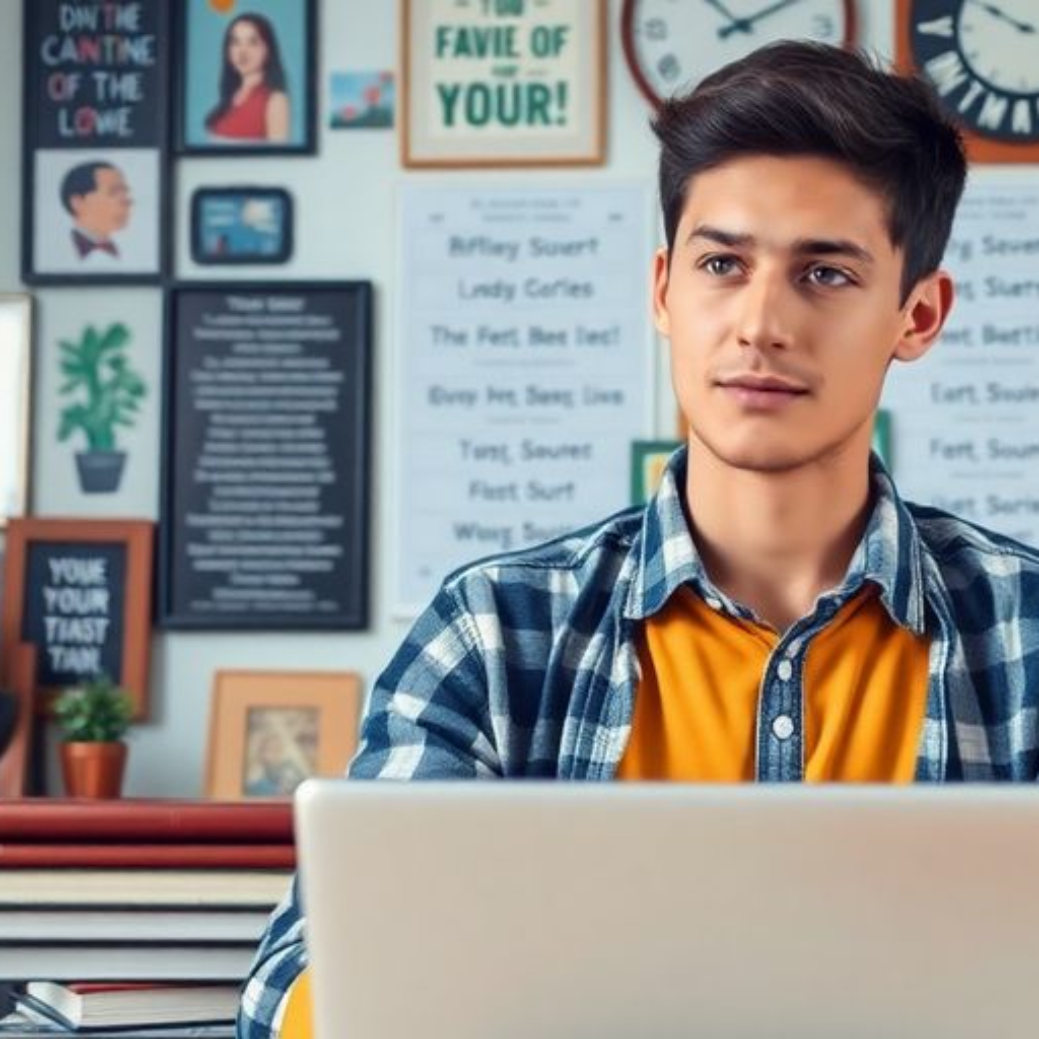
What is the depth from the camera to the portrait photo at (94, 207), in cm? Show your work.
Edge pixels: (25, 215), (162, 215)
Physical size across the view ≈ 17.9 cm
Size in the image = 162 − 25 = 137 px
Focal length ≈ 2100 px
Distance from the camera = focal length × physical size / size in the image = 2100 × 17.9 / 137 = 274.4 cm
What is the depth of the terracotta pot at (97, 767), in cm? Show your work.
Edge pixels: (58, 756), (128, 756)
Physical size across the view ≈ 8.4 cm
Size in the image = 128 − 58 = 70 px
Distance from the camera = focal length × physical size / size in the image = 2100 × 8.4 / 70 = 252.0 cm
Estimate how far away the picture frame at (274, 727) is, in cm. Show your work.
Edge pixels: (206, 733), (358, 733)
Physical size across the view ≈ 19.4 cm
Size in the image = 358 − 206 = 152 px
Distance from the camera = focal length × physical size / size in the image = 2100 × 19.4 / 152 = 268.0 cm
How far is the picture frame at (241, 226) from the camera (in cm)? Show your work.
Edge pixels: (188, 227), (294, 227)
Physical size across the view ≈ 13.9 cm
Size in the image = 294 − 188 = 106 px
Distance from the camera = focal length × physical size / size in the image = 2100 × 13.9 / 106 = 275.4 cm
